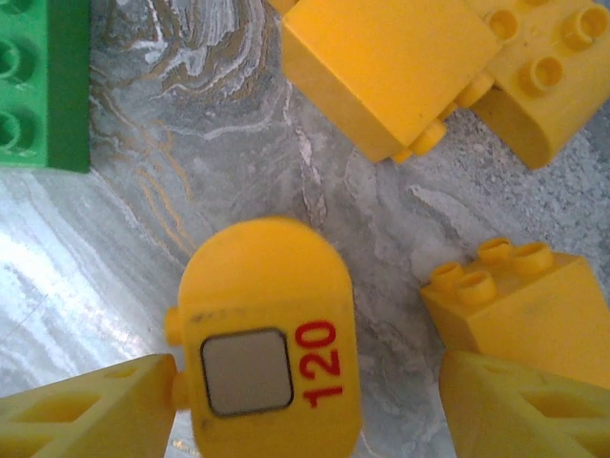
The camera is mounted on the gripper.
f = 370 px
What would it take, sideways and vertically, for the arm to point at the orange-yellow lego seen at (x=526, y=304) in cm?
5.1 cm right, 1.8 cm up.

